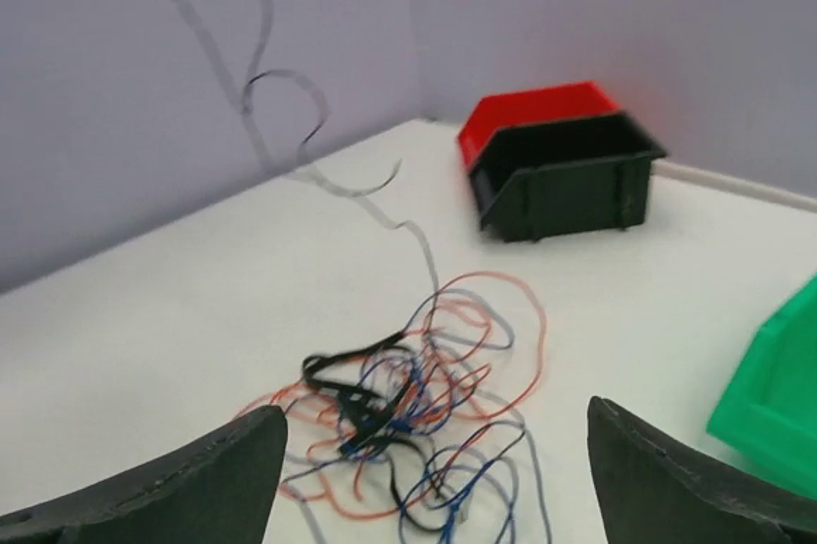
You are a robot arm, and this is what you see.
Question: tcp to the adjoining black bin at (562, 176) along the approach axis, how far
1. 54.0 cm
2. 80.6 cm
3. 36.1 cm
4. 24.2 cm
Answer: 3

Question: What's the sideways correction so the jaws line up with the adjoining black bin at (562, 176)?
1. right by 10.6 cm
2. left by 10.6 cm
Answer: 1

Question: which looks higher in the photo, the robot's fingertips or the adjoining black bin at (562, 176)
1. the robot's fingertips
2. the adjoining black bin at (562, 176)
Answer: 2

